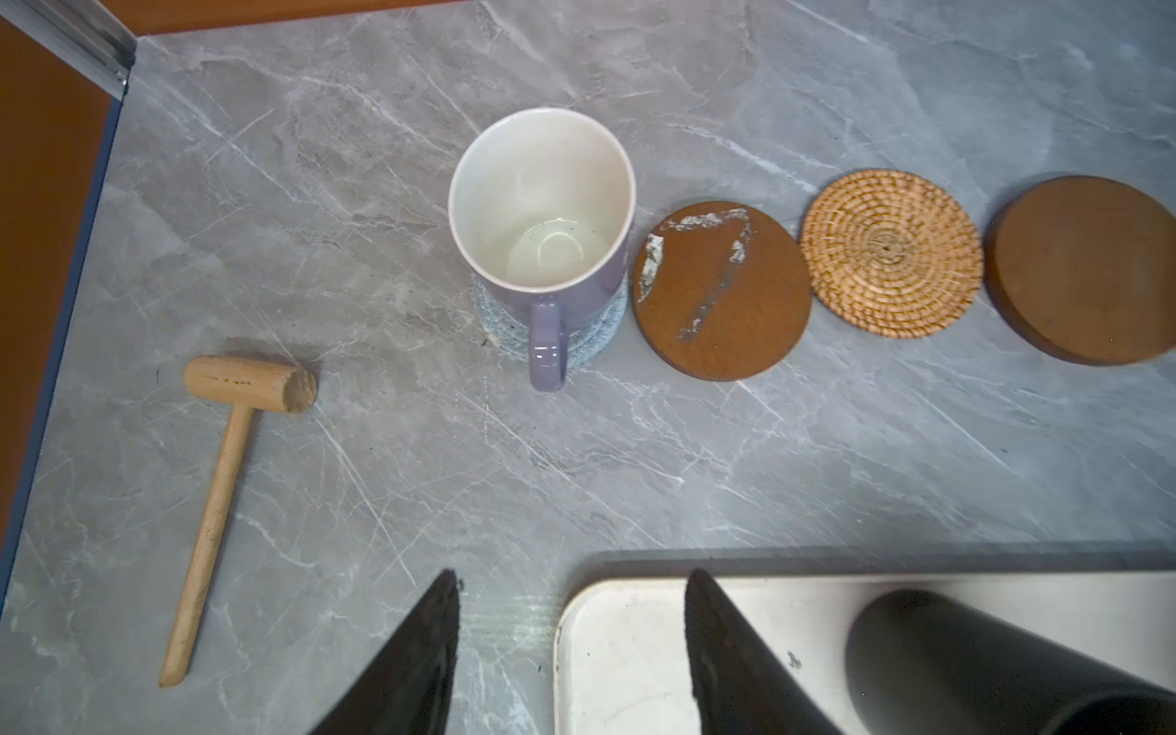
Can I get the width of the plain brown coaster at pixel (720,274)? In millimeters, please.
About 108 millimeters, judging by the image.

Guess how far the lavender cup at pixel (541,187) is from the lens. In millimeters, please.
About 239 millimeters.

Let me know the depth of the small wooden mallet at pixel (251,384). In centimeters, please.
25.1 centimeters from the camera.

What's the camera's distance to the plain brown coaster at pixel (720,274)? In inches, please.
About 10.2 inches from the camera.

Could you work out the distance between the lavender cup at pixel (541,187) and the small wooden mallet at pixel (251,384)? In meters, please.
Straight line: 0.208 meters.

